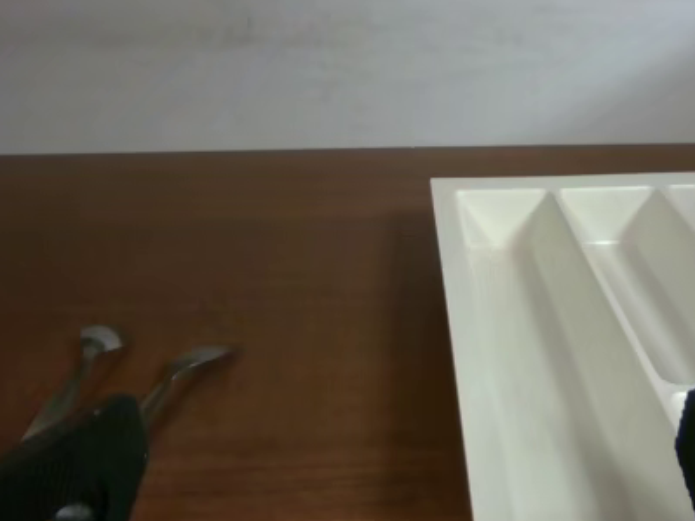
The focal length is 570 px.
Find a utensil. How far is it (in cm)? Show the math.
Position in the image: (103, 340)
Opposite edges: (23, 438), (109, 328)
Size in pixels = sqrt((109 - 23)^2 + (438 - 328)^2) = 140 px
True size: about 8.0 cm
Distance = focal length * true size / size in pixels = 570 * 8.0 / 140 = 32.6 cm
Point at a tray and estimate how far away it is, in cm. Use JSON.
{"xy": [610, 312], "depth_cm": 31.0}
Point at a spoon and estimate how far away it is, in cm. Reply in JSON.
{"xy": [202, 356], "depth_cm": 34.3}
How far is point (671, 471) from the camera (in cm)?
23.9
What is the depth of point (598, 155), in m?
0.60
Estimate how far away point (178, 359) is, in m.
0.34
